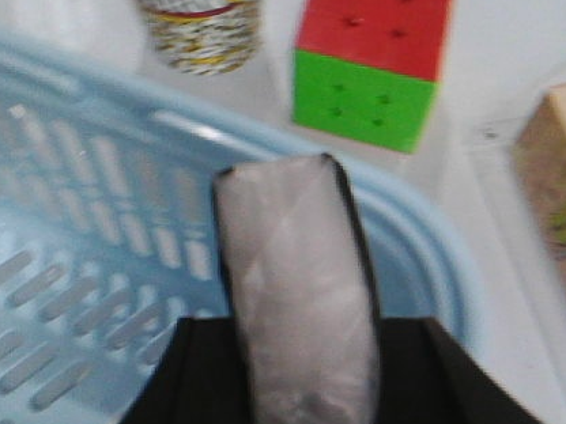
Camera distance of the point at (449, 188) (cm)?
around 46.1 centimeters

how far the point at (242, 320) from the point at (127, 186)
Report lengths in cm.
around 23.6 centimeters

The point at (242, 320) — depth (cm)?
around 9.8 centimeters

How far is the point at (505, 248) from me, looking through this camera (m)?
around 0.444 meters

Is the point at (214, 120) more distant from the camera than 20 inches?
no

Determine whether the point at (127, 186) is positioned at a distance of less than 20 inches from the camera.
yes

